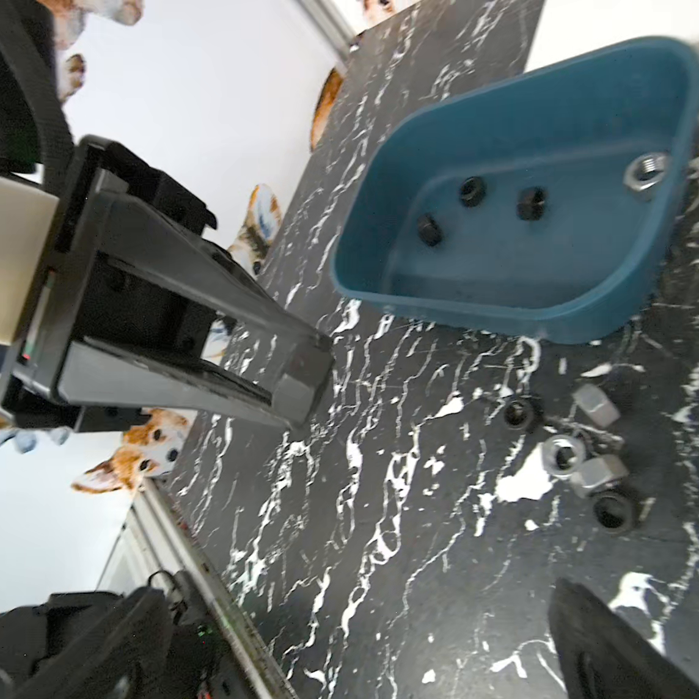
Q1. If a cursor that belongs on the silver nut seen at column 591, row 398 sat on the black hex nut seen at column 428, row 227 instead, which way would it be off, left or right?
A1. left

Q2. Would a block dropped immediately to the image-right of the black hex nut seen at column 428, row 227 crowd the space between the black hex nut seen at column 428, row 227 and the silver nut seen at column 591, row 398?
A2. yes

